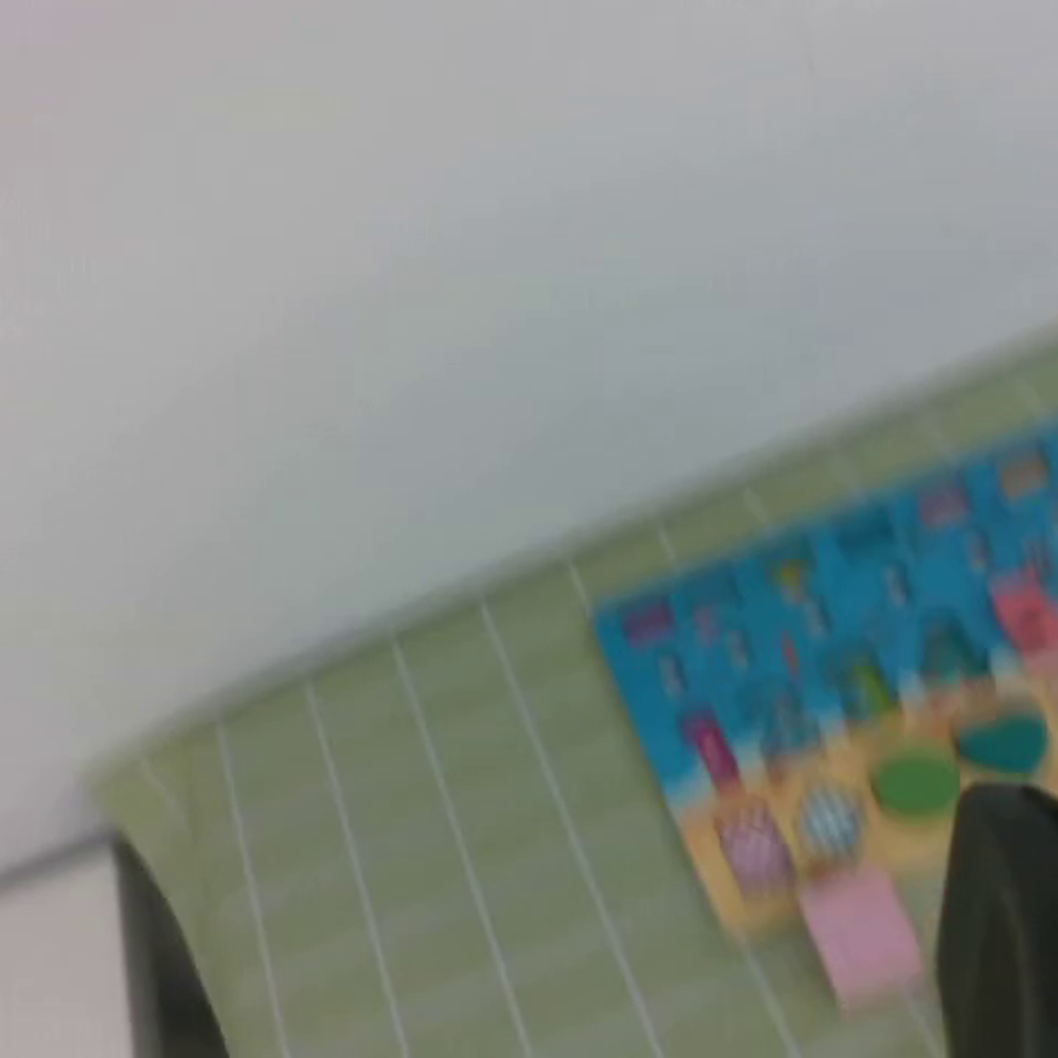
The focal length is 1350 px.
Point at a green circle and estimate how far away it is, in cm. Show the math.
Position in the image: (916, 780)
Edge pixels: (872, 782), (958, 782)
Span in pixels = 958 - 872 = 86 px
Physical span ≈ 3.3 cm
Distance from the camera = focal length · physical span / span in pixels = 1350 · 3.3 / 86 = 51.8 cm
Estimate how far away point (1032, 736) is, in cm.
54.4
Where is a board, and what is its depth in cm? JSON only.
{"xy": [1014, 613], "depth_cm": 57.7}
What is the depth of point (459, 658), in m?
0.643
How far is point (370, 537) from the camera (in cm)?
62.6
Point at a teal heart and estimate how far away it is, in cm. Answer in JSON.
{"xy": [1005, 745], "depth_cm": 54.4}
